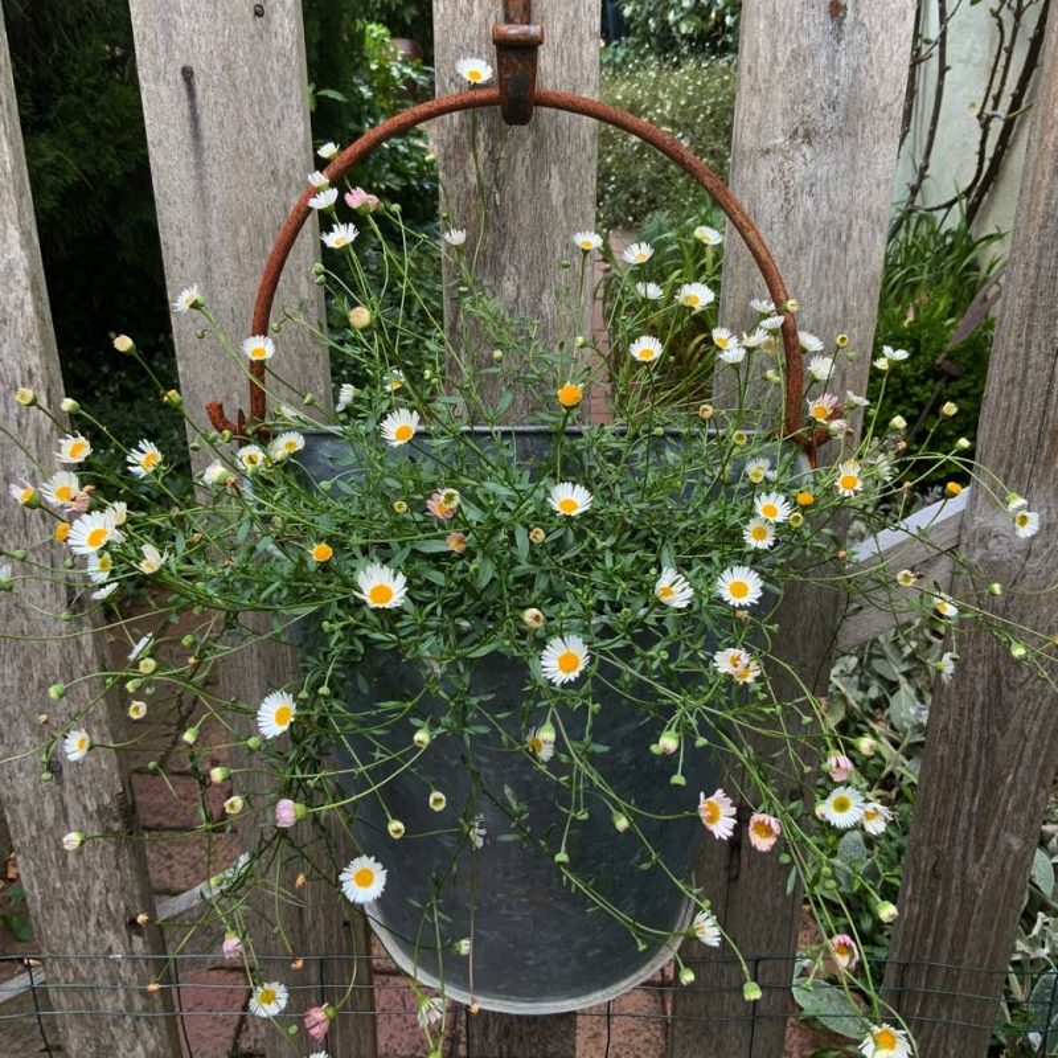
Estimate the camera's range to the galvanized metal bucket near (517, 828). Around 0.770 meters
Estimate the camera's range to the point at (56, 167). Around 1.478 meters
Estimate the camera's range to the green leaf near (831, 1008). Around 1.064 meters
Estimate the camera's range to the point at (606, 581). Around 0.757 meters
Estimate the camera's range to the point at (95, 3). Around 1.530 meters
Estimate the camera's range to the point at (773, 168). Around 0.886 meters
